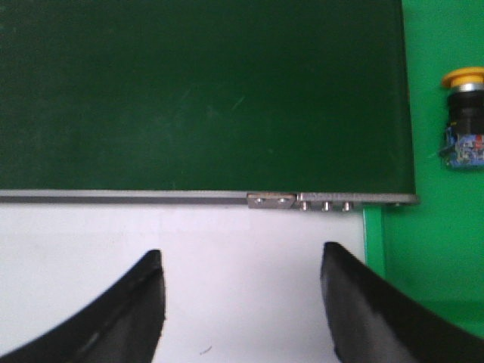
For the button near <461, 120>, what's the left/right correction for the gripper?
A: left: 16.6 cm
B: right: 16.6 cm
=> B: right: 16.6 cm
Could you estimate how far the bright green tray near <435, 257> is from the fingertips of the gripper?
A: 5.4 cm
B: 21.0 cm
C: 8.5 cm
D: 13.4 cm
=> B: 21.0 cm
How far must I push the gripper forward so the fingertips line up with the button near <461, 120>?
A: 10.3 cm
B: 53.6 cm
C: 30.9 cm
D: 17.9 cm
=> D: 17.9 cm
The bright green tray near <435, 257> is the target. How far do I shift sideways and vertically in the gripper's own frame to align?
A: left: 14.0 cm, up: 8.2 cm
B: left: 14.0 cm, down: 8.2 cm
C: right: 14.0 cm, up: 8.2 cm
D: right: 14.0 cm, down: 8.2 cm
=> D: right: 14.0 cm, down: 8.2 cm
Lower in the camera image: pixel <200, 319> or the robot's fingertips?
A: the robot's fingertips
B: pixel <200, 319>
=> B: pixel <200, 319>
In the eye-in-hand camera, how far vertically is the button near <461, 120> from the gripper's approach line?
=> up: 0.9 cm
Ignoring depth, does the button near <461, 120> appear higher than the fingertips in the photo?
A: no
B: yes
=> B: yes
